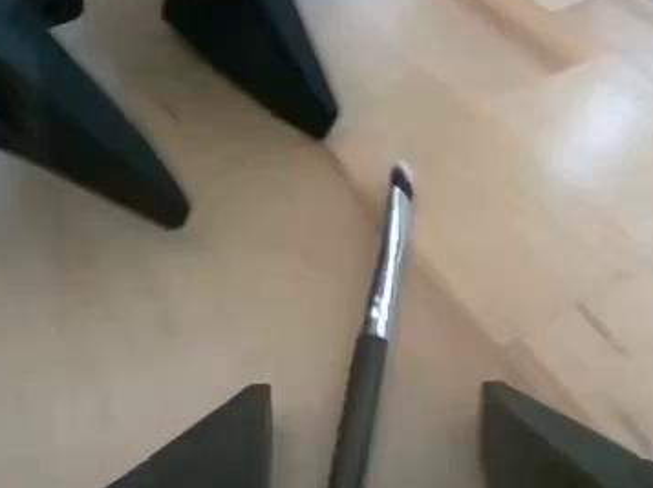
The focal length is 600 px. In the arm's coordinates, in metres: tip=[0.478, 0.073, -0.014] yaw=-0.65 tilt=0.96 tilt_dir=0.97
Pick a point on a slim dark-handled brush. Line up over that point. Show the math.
Slim dark-handled brush: pixel (363, 388)
Where the gripper would land: (381, 408)
Error right in the image ≈ -0.003 m
Error up in the image ≈ -0.001 m
Image right, in the arm's axes = (cos(yaw), sin(yaw)) = (cos(-0.65), sin(-0.65)) = (0.796, -0.605)
Image up, in the arm's axes = (-sin(yaw), cos(yaw)) = (0.605, 0.796)
Move = error right * image right + error up * image up = -0.003 * (0.796, -0.605) + (-0.001) * (0.605, 0.796) = (-0.003, 0.001) m
New position = tip + move = (0.478, 0.073) + (-0.003, 0.001) = (0.475, 0.074) m
Length of the move = sqrt((-0.003)^2 + 0.001^2) = 0.003 m
Lined up already (within 0.02 m)? 0.003 < 0.02, so yes
